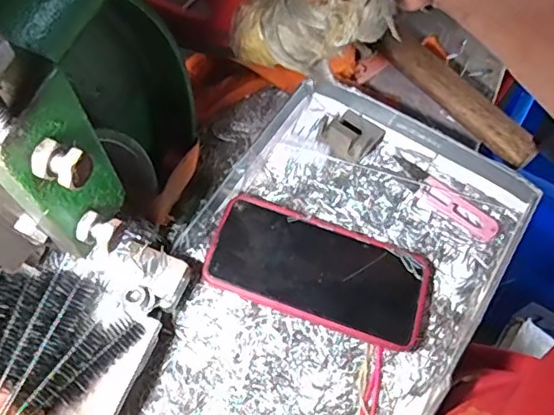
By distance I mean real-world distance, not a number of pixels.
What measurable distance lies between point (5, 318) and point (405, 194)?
31.0 centimetres

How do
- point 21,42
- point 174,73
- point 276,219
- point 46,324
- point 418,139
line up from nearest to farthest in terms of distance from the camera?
point 21,42, point 46,324, point 174,73, point 276,219, point 418,139

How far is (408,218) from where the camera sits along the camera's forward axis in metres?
0.46

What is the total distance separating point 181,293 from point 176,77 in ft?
0.49

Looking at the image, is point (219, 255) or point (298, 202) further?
point (298, 202)

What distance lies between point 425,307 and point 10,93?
33.5 cm

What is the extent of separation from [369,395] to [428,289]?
9.2cm

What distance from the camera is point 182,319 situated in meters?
0.40

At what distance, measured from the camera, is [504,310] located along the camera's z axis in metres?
1.03

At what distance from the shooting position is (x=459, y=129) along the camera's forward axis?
19.59 inches

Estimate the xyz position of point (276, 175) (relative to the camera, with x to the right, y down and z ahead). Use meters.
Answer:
(0.000, -0.027, 0.473)

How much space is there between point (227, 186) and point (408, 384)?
19.9 centimetres

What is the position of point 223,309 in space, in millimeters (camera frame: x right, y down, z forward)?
(-38, 73, 401)

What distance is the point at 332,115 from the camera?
502mm

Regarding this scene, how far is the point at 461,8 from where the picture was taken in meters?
0.29

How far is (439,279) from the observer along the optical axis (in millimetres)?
439

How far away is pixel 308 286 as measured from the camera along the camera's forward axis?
40.4 cm

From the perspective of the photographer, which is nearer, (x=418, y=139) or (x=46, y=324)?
(x=46, y=324)

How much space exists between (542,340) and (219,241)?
40.5 cm

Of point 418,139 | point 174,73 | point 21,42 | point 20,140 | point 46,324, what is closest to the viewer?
point 20,140

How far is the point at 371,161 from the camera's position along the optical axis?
0.48 metres

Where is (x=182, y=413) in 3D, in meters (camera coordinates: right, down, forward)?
(-0.066, 0.143, 0.385)

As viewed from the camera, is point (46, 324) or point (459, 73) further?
point (459, 73)
